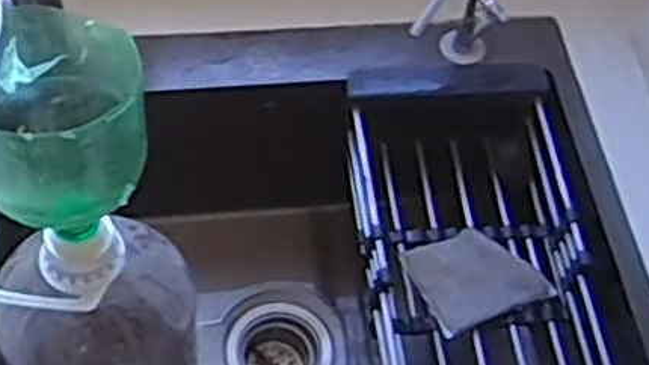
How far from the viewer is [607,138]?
2.938ft

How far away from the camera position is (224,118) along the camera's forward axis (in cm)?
136.1

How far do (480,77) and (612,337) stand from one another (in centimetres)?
27.3

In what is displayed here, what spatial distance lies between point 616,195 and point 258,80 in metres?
0.338

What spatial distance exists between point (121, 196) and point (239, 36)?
1.287 feet

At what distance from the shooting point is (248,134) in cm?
136.9

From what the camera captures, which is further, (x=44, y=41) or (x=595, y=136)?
(x=595, y=136)

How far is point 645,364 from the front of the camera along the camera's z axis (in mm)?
791

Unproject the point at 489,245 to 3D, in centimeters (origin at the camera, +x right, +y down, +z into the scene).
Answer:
(15.1, 5.8, 90.1)

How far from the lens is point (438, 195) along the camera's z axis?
0.963m

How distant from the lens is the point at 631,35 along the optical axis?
95.0cm

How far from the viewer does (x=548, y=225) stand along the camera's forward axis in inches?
36.34

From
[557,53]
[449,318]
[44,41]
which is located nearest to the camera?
[44,41]

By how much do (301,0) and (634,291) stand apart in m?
0.417

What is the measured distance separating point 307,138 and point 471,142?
42.5cm

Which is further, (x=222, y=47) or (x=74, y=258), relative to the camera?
(x=222, y=47)

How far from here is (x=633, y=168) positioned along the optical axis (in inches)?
34.87

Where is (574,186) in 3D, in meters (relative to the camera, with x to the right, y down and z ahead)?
(0.224, 0.004, 0.890)

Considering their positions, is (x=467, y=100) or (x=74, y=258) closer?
(x=74, y=258)

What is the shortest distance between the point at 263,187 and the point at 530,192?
528mm

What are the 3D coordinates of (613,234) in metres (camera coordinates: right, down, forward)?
(0.250, 0.045, 0.856)

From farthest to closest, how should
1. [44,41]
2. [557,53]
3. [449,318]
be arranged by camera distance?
[557,53] > [449,318] > [44,41]

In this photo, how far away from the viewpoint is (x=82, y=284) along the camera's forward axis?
0.663 metres
